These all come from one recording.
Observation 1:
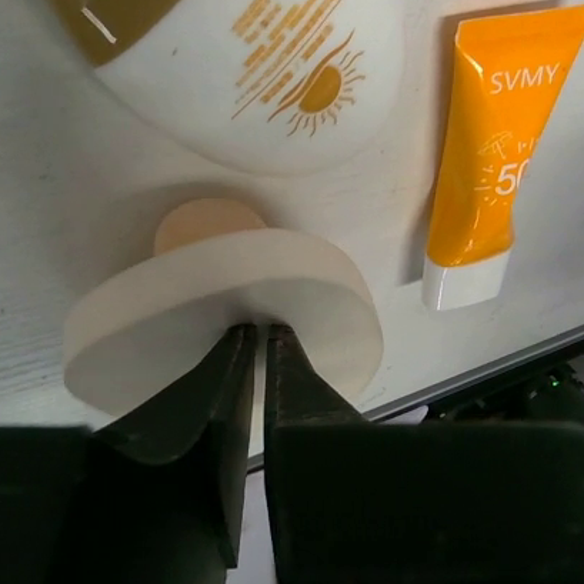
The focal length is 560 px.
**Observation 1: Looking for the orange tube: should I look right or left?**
right

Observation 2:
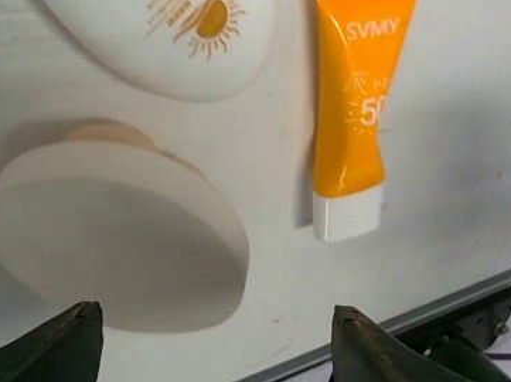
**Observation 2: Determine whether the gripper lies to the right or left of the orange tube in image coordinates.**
left

